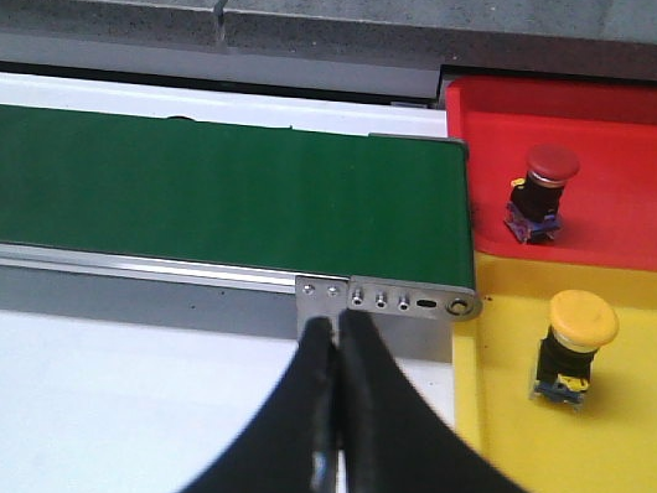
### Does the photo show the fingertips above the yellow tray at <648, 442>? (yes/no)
yes

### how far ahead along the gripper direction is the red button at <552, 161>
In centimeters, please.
32.9

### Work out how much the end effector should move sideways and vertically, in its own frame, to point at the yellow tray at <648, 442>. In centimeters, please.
18.3 right, then 19.4 down

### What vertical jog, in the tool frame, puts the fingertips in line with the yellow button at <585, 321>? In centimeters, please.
11.4 down

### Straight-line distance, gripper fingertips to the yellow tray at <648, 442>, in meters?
0.330

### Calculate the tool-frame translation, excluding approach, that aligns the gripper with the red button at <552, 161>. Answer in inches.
6.1 right, then 2.4 down

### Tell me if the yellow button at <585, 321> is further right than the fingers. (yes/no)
yes

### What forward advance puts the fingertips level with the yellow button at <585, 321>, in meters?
0.198

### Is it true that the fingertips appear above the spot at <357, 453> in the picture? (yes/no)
yes

